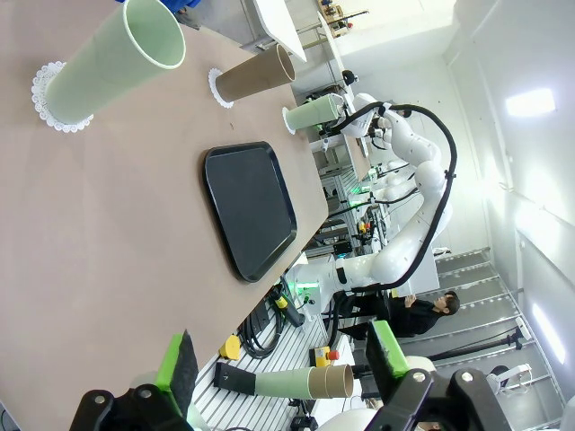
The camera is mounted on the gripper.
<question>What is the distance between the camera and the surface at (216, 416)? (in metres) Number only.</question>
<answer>0.615</answer>
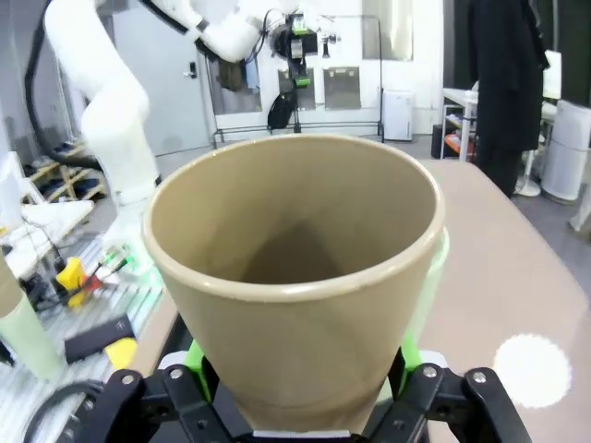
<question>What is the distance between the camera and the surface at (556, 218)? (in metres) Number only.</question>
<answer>2.047</answer>
